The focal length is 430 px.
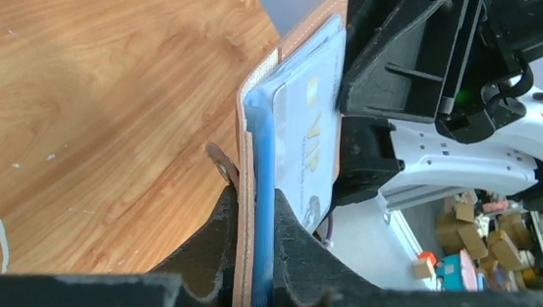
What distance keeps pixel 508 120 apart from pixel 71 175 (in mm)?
355

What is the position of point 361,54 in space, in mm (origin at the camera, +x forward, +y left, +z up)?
(187, -39, 44)

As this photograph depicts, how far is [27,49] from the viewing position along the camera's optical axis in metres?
0.313

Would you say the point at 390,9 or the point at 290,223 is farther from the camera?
the point at 390,9

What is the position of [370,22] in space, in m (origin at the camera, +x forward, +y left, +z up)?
(0.213, -0.050, 0.066)

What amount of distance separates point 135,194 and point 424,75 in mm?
246

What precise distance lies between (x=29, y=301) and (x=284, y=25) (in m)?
0.757

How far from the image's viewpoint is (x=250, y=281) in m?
0.077

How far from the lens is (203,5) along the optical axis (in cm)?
54.2

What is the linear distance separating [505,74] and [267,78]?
0.265 meters

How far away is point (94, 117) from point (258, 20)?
387 millimetres

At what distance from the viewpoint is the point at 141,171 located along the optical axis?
0.366 meters

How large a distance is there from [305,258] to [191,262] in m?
0.023

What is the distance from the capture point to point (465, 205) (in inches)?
168.05

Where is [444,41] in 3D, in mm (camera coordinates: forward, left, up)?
(218, -88, 57)

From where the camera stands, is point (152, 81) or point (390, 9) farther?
point (152, 81)

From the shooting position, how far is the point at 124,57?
1.295 ft

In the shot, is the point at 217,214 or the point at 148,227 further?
the point at 148,227

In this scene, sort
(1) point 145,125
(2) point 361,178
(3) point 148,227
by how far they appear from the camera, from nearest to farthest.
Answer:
(3) point 148,227
(1) point 145,125
(2) point 361,178

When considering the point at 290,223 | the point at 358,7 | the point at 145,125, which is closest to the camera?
the point at 290,223

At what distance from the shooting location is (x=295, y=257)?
0.287 feet

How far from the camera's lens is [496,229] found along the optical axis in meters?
4.376

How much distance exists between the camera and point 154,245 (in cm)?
35.2
